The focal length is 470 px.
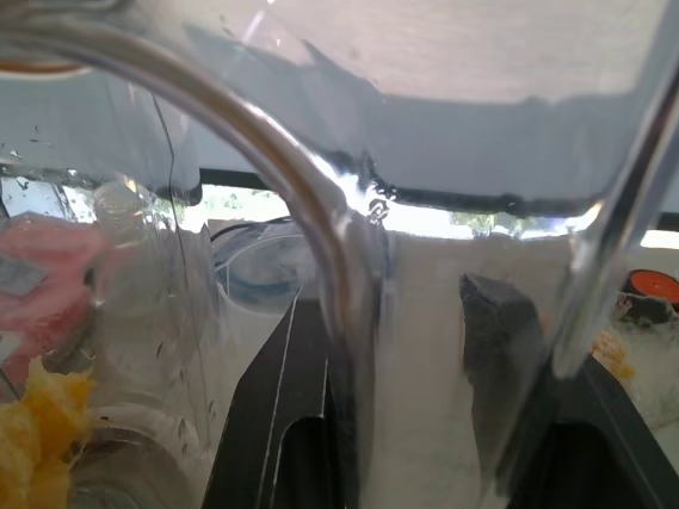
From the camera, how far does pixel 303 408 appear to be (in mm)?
62

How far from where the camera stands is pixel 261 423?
0.06m

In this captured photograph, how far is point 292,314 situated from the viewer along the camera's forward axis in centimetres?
7.5

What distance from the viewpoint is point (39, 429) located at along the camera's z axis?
0.10 metres

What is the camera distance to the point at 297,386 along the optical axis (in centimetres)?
6.5

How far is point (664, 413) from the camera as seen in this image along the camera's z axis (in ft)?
1.10
